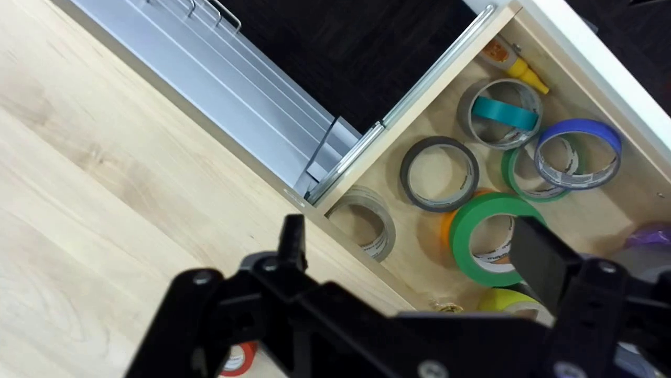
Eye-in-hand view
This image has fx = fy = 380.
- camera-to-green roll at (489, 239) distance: 52.3 cm
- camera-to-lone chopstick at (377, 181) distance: lone chopstick not found
